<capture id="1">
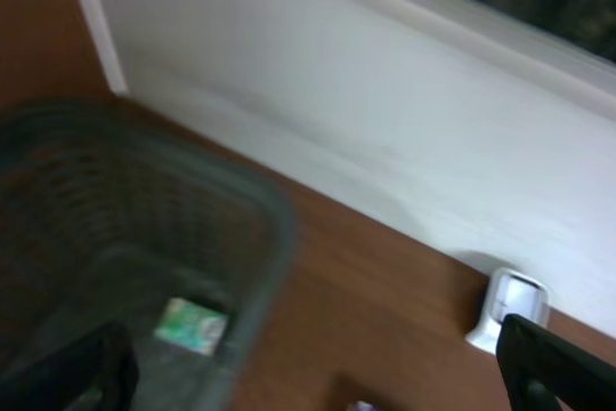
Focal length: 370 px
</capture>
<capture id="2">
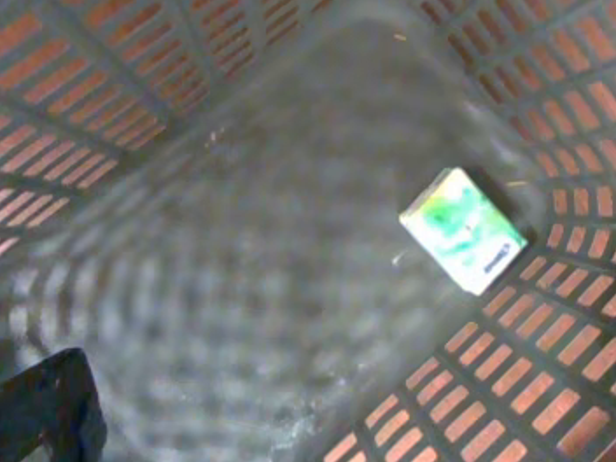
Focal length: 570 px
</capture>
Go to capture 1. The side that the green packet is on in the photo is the left.
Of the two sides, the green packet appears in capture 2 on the right.
